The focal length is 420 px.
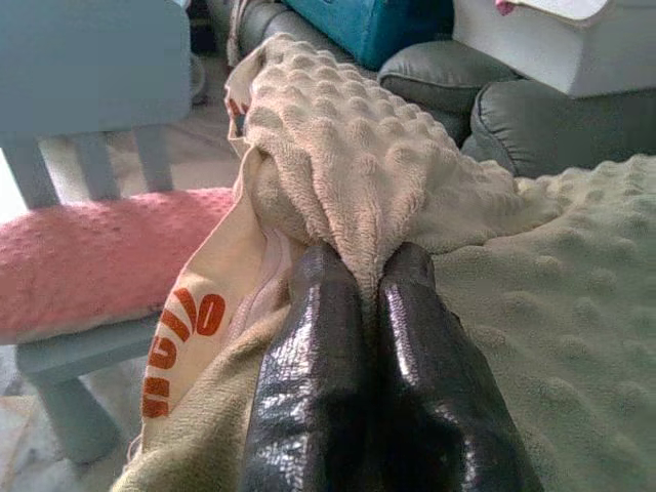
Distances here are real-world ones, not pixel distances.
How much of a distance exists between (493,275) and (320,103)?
83 mm

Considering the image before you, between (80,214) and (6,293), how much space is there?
165mm

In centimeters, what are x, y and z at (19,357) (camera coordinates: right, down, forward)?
(-43.1, 15.1, 57.3)

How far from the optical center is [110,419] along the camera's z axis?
0.797 metres

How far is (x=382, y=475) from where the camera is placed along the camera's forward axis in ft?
0.218

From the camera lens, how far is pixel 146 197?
0.711 metres

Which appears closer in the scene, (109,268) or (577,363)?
(577,363)

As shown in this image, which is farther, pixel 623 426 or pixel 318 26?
pixel 318 26

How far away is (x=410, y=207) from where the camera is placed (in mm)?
105

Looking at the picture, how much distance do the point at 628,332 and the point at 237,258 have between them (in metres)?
0.112

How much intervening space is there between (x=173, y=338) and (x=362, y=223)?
6.1 centimetres

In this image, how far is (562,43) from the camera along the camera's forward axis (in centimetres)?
66.7

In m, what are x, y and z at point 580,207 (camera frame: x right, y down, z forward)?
(0.100, -0.016, 0.168)

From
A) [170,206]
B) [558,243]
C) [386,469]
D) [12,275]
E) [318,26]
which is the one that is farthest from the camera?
[318,26]

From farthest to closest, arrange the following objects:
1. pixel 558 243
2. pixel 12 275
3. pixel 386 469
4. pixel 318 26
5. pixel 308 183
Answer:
pixel 318 26 > pixel 12 275 > pixel 558 243 > pixel 308 183 > pixel 386 469

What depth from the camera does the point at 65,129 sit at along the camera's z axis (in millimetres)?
656

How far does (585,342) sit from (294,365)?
0.276ft

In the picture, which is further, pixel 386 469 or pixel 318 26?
pixel 318 26

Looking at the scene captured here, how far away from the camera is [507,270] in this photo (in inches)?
4.70

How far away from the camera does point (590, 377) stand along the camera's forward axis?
99 mm

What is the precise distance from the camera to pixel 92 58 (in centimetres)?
63.0

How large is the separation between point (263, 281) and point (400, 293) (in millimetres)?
58

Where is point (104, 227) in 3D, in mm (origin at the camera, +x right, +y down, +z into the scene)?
(-342, -31, 622)
